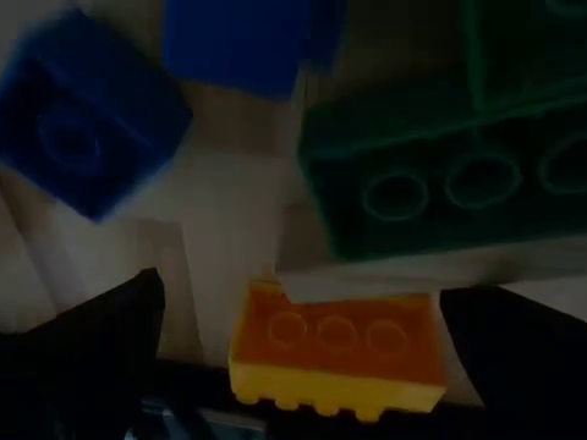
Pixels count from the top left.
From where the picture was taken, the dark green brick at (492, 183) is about 0.07 m away.
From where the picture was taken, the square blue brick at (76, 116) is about 0.08 m away.
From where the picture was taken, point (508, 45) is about 0.06 m away.
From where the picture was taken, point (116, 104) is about 0.08 m away.
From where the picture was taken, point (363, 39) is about 0.08 m away.
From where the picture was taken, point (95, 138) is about 0.08 m away.
